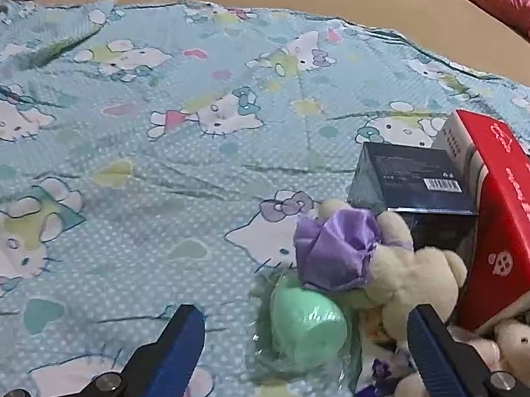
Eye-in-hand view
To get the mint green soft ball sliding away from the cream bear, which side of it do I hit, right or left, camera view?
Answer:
Right.
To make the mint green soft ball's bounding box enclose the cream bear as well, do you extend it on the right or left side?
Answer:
Right.
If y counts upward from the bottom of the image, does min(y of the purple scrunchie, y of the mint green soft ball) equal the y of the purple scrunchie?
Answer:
No.
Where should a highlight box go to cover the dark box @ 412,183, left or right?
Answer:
Right.
